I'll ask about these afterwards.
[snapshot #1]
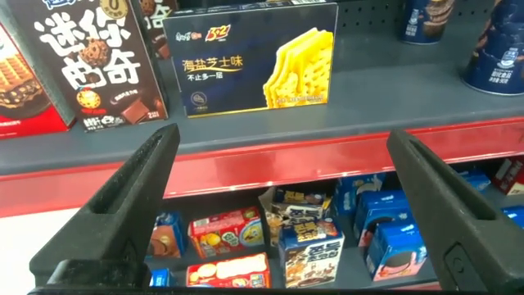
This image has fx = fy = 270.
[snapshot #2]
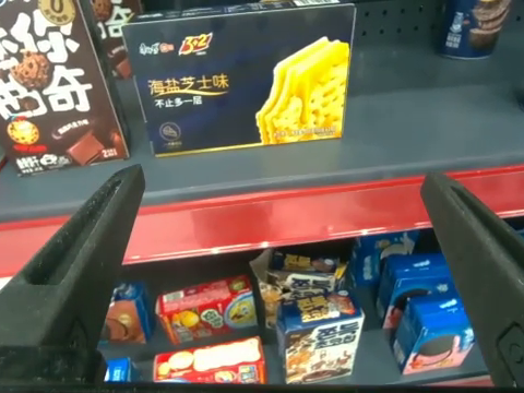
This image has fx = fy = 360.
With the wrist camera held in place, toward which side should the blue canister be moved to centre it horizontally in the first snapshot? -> left
